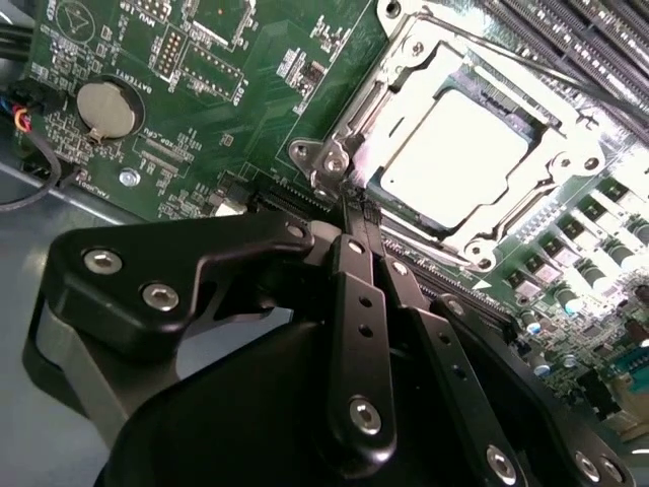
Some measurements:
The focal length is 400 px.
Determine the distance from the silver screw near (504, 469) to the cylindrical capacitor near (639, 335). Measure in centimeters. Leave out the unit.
17.3
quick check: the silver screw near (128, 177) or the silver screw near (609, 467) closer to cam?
silver screw near (609, 467)
